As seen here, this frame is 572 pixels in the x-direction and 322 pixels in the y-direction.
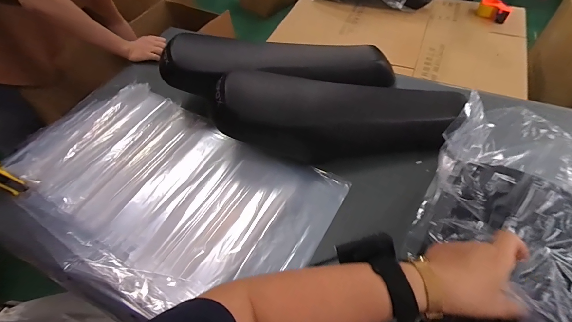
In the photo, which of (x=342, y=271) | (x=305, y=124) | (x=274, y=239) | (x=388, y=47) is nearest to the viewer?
(x=342, y=271)

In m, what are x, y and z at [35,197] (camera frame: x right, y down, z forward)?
(-0.569, 0.082, 0.654)

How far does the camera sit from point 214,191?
63.0 cm

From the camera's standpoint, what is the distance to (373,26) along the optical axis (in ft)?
4.688

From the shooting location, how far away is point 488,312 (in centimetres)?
30.2

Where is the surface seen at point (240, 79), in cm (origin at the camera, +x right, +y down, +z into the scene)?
(-9.0, -15.8, 57.7)

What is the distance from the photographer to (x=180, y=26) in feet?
4.706

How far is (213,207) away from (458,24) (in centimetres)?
143.2

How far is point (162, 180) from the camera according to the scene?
2.109ft

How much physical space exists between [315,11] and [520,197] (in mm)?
1363

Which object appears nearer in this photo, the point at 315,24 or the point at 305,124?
the point at 305,124

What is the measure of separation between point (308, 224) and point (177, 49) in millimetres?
491

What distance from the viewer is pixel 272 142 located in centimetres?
64.1

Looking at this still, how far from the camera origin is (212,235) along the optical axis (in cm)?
56.5

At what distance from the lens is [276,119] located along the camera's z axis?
62.6 centimetres

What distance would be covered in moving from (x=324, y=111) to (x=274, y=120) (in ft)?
0.378

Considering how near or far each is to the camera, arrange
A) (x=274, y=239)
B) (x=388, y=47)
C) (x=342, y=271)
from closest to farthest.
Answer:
(x=342, y=271)
(x=274, y=239)
(x=388, y=47)

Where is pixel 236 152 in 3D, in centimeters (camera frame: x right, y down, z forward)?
(-11.4, -1.9, 67.9)

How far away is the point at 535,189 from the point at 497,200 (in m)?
0.050

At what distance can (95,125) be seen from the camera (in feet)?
2.451

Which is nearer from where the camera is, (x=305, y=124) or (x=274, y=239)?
(x=274, y=239)

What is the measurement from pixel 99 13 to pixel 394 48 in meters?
1.138

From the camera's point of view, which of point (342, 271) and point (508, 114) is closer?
point (342, 271)
